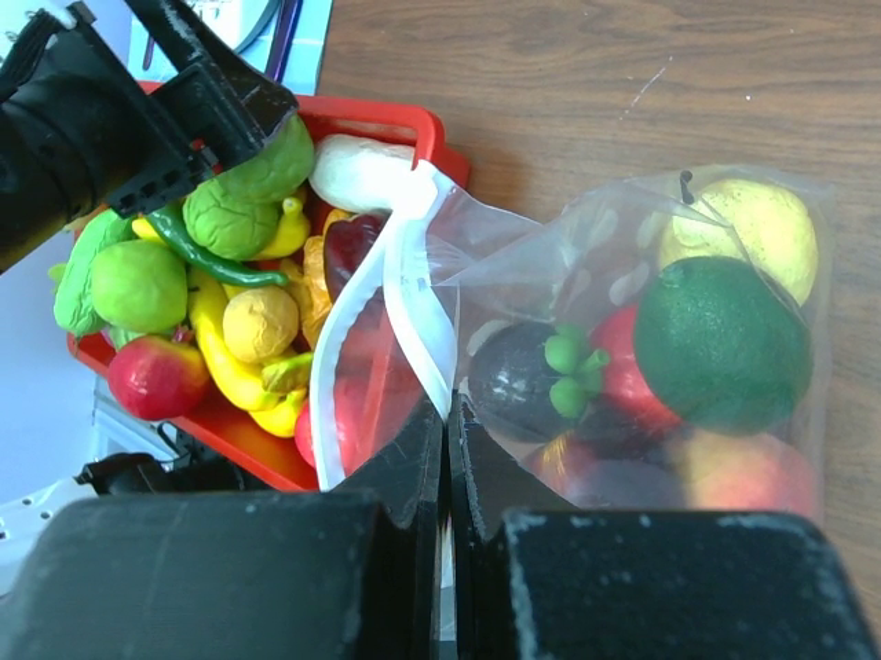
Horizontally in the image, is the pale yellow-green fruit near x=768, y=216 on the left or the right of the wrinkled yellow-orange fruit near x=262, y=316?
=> right
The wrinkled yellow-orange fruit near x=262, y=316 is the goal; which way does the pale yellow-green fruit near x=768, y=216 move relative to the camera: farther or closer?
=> farther
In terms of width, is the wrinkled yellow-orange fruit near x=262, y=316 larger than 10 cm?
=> nope
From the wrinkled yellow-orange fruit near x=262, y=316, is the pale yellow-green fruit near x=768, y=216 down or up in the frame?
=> up
